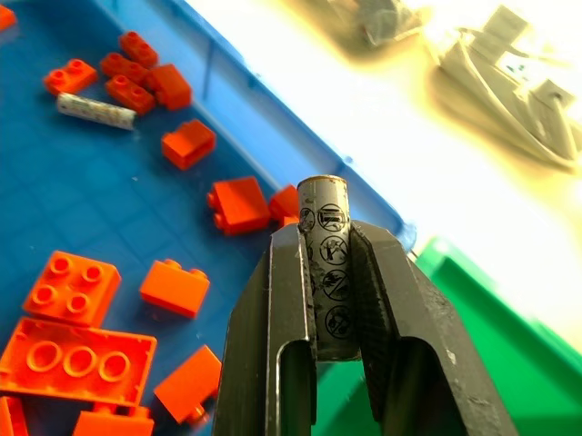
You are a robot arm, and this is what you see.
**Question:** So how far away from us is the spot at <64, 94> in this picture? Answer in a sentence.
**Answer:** The spot at <64, 94> sits 233 mm from the camera.

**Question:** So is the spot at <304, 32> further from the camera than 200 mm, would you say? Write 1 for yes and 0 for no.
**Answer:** 1

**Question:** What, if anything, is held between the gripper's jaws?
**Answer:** The gripper is holding a small silver battery with dark symbols printed on it.

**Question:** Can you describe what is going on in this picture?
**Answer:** A dark gripper is holding a small silver battery above a blue tray and a green tray. The blue tray has orange-red toy bricks and another silver battery in it. White cables and plugs lie on a pale surface in the background.

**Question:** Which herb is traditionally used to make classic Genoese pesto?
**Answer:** Basil

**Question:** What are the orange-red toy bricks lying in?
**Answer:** The orange-red toy bricks are lying in the blue tray.

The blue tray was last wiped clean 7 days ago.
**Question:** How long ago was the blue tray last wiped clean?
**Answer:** The blue tray was last wiped clean 7 days ago.

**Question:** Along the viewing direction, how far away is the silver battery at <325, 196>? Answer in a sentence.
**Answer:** The estimated depth of the silver battery at <325, 196> from the camera is 97 mm.

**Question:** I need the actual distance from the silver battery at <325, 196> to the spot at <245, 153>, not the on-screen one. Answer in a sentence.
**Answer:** The direct distance between the silver battery at <325, 196> and the spot at <245, 153> works out to 169 mm.

